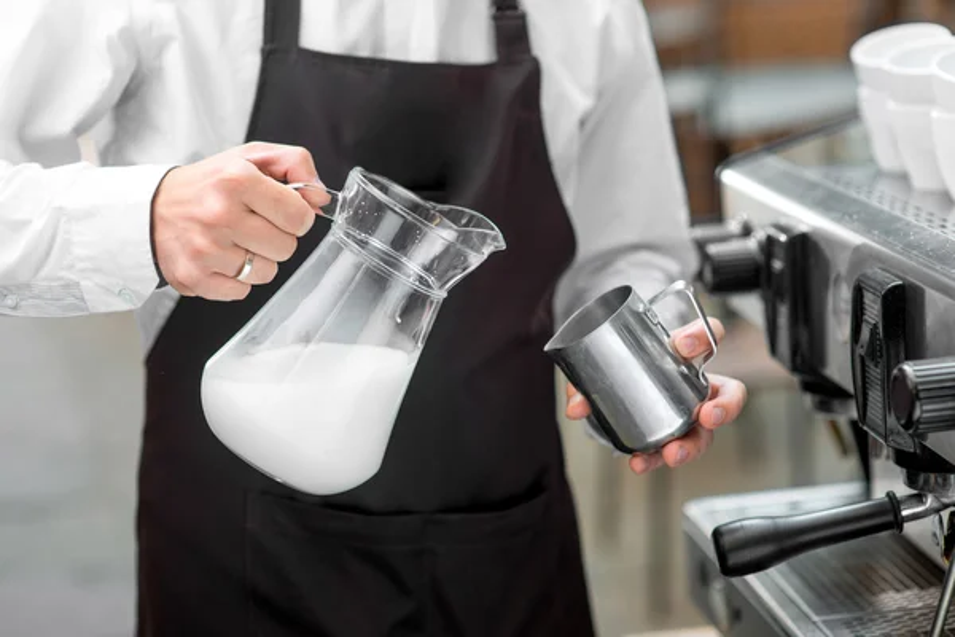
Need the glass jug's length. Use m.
approximately 0.21 m
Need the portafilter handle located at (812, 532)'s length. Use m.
approximately 0.16 m
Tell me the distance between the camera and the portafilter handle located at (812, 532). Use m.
approximately 1.29 m
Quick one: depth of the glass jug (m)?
approximately 1.31 m
